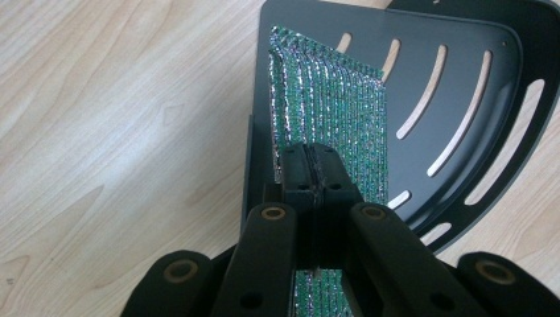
Camera-to-dark quarter-round slotted tray near (476, 99) range?
Answer:
Approx. 9.3 inches.
Depth to the spot at pixel (86, 201), please.
Answer:
Approx. 8.3 inches.
Give the depth of the spot at pixel (87, 181) relative to the camera.
Answer:
Approx. 8.3 inches.
